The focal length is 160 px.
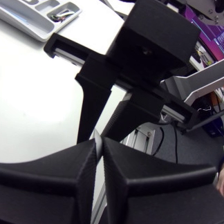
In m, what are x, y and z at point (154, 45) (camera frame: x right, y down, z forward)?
(0.023, -0.035, 0.077)

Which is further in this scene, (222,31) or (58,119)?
(222,31)

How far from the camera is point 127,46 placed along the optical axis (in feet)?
0.336

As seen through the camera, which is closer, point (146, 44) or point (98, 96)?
point (146, 44)

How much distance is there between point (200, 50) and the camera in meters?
1.496

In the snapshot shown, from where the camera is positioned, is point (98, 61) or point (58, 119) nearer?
point (98, 61)

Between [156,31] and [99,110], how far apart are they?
75mm

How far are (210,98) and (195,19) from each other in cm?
89.6

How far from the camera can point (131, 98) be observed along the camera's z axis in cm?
12.6

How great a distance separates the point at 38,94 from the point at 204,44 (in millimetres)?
1811

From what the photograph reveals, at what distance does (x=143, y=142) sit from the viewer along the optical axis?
0.384m

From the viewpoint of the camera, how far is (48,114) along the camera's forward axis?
315 millimetres

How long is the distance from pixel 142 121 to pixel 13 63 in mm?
340

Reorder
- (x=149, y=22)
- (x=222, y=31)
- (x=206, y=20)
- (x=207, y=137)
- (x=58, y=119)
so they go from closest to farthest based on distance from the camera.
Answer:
(x=149, y=22) < (x=206, y=20) < (x=58, y=119) < (x=222, y=31) < (x=207, y=137)

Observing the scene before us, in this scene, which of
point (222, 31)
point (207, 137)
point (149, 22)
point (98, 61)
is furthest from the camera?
point (207, 137)

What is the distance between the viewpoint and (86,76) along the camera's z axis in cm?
12.1

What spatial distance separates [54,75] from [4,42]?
172 millimetres

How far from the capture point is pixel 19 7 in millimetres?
347

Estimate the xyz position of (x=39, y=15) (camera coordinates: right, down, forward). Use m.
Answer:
(-0.217, -0.290, 0.370)

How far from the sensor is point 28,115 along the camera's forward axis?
289 mm

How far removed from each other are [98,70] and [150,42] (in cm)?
5.5

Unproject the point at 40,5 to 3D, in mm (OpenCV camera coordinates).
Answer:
(-233, -350, 391)

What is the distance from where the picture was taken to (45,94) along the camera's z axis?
329mm
